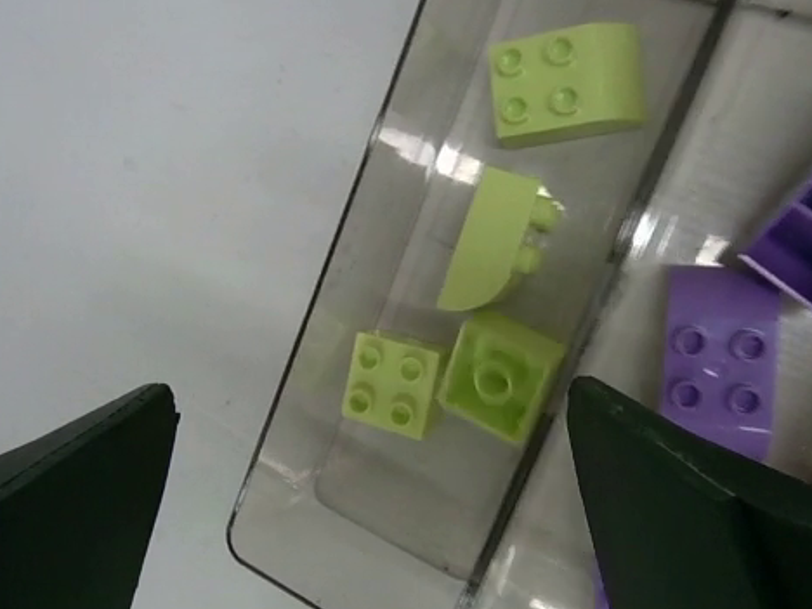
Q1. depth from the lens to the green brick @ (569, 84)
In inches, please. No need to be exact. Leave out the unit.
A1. 8

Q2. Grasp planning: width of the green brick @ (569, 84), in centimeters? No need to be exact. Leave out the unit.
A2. 5

